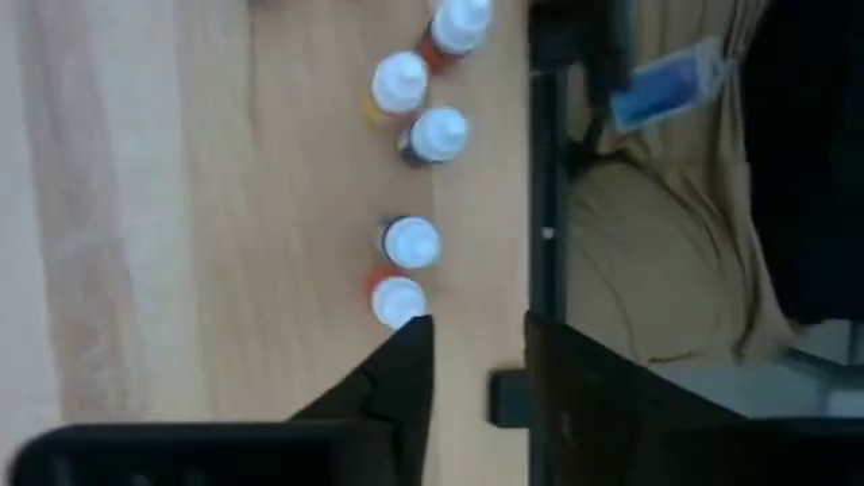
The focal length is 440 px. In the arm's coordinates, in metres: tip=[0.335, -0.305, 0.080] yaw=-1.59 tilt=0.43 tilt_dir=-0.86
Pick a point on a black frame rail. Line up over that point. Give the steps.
Black frame rail: pixel (548, 161)
Where the gripper would land: (427, 297)
Error right in the image ≈ 0.070 m
Error up in the image ≈ 0.052 m
Image right, in the arm's axes = (cos(yaw), sin(yaw)) = (cos(-1.59), sin(-1.59)) = (-0.019, -1.000)
Image up, in the arm's axes = (-sin(yaw), cos(yaw)) = (1.000, -0.019)
Move = error right × image right + error up × image up = 0.070 × (-0.019, -1.000) + 0.052 × (1.000, -0.019) = (0.051, -0.071) m
New position = tip + move = (0.335, -0.305) + (0.051, -0.071) = (0.386, -0.376) m
Distance to move = √(0.051² + (-0.071)²) = 0.087 m
Already lined up (within 0.02 m)? 0.087 ≥ 0.02, so no
